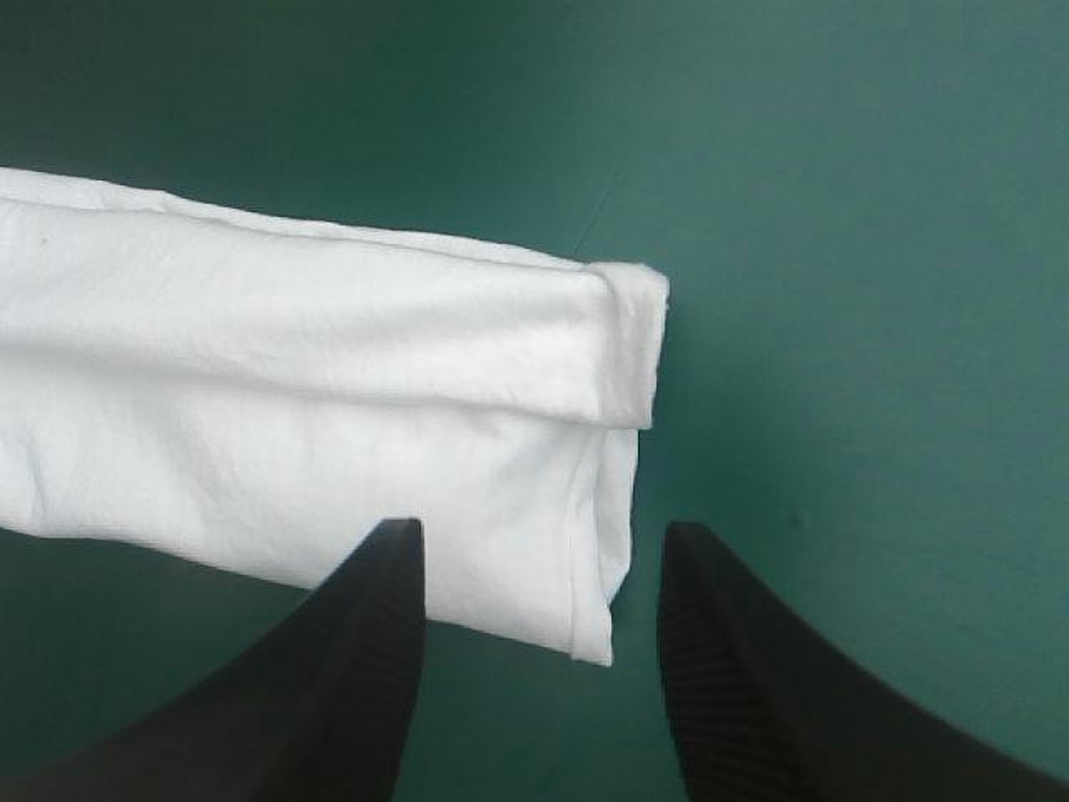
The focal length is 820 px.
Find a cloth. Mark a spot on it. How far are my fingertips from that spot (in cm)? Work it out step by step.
Where the fingertips would meet: at (541, 579), depth: about 12.2 cm
Cloth: at (236, 388), depth: about 27.0 cm
Ahead = object depth - fingertip depth = 27.0 - 12.2 = 14.8 cm
Right of the fingertips: about -9.8 cm
Down from the fingertips: about -2.4 cm
Distance = sqrt(ahead^2 + right^2 + down^2) = sqrt(14.8^2 + (-9.8)^2 + (-2.4)^2) = 17.9 cm
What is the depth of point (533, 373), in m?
0.241
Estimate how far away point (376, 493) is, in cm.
25.9
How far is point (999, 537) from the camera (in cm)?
24.0
